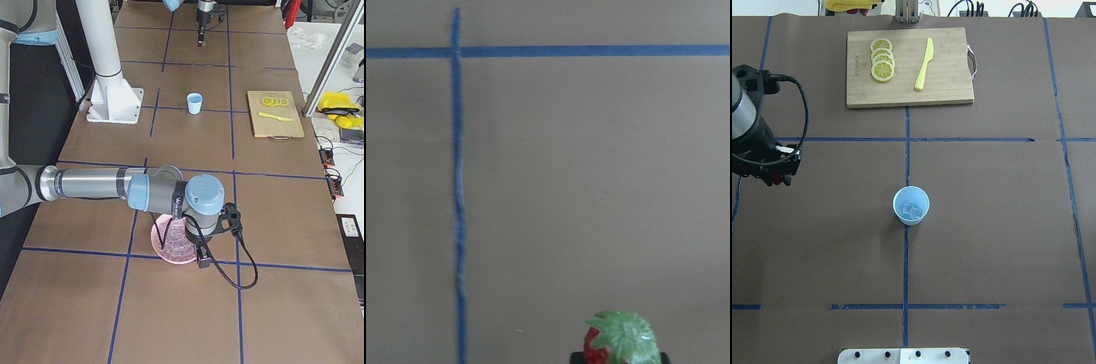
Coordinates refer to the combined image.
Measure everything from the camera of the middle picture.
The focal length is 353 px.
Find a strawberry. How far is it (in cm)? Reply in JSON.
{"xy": [622, 343], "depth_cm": 15.3}
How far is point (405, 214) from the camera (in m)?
0.341
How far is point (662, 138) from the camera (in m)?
0.338
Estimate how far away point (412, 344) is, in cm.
35.5
